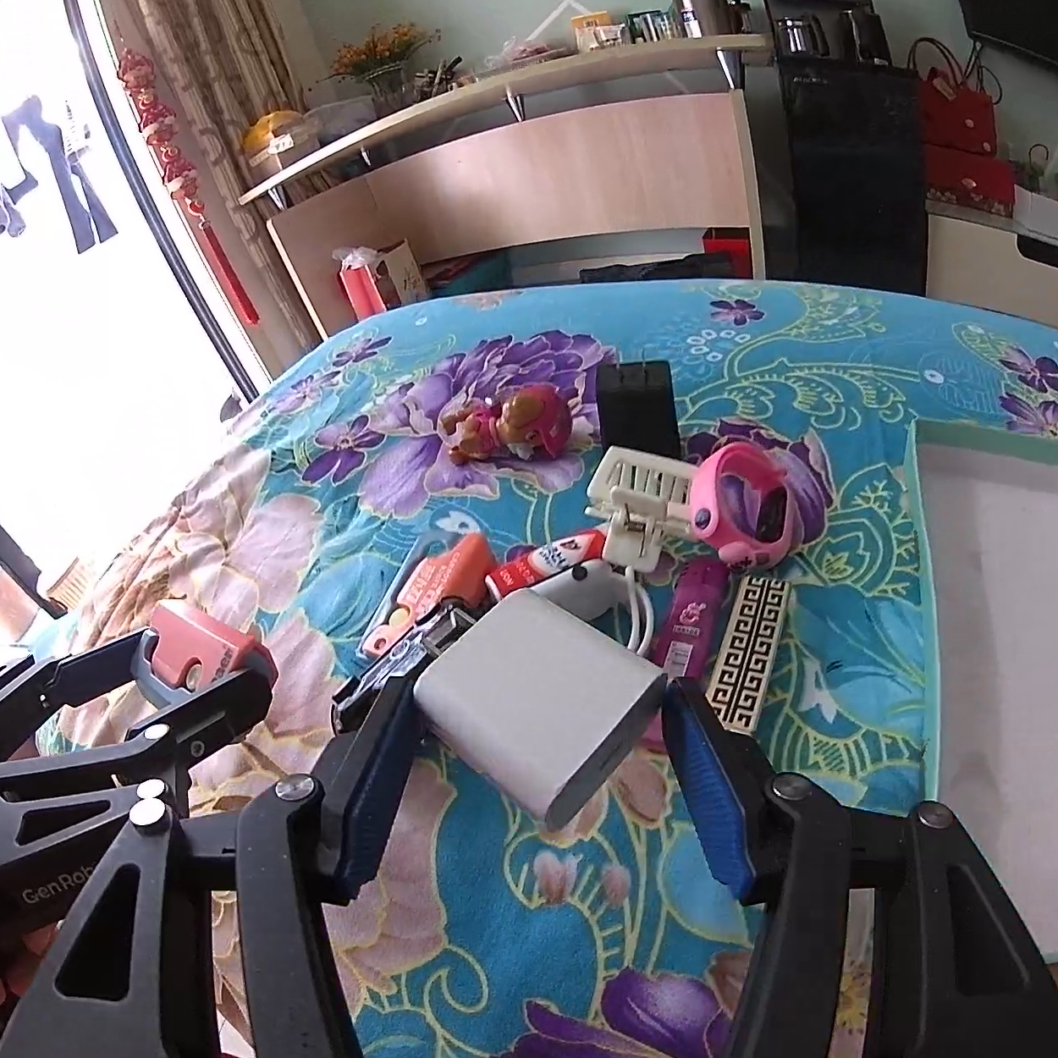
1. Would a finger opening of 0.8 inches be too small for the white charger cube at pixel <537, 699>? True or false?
True
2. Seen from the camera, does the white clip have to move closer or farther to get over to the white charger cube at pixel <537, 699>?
Closer
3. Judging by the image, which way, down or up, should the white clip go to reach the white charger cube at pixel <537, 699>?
Down
